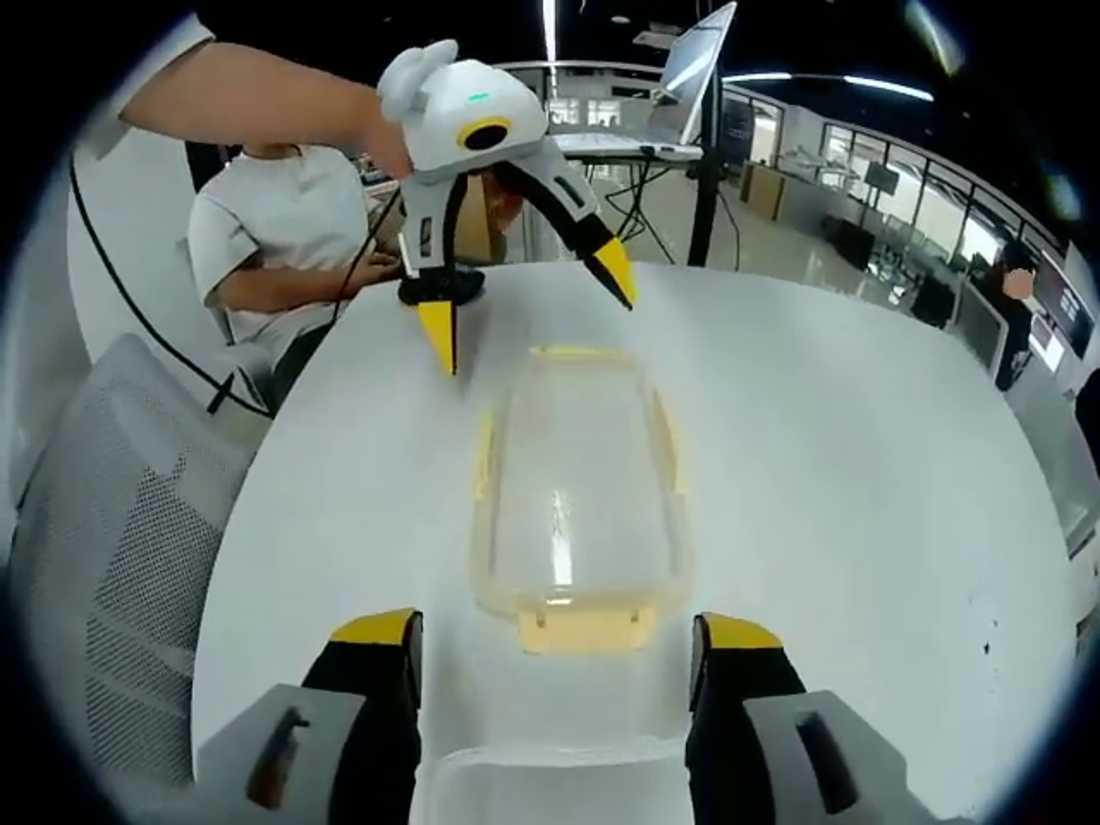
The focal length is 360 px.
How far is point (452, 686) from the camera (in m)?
0.133
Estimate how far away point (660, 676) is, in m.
0.132
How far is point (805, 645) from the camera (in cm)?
12.9
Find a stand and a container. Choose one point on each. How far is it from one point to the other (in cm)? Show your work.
Stand: at (703, 207), depth ≈ 48.7 cm
Container: at (574, 499), depth ≈ 19.4 cm
Gap in the image plane ≈ 50.0 cm
Depth gap = 48.7 - 19.4 = 29.3 cm
Total distance = √(gap in the image plane² + depth gap²) = √(50.0² + 29.3²) = 58.0 cm
